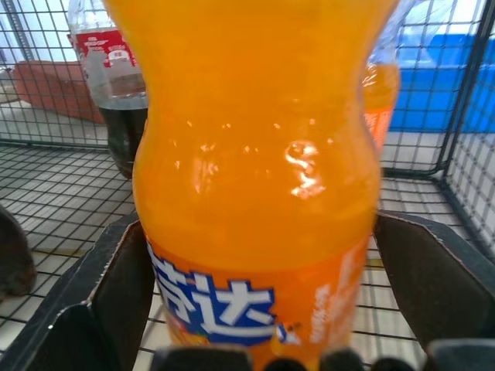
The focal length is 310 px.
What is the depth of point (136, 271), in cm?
7.3
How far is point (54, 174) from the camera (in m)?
0.250
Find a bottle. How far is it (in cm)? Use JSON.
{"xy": [284, 266], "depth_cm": 5.8}
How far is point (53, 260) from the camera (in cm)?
16.5
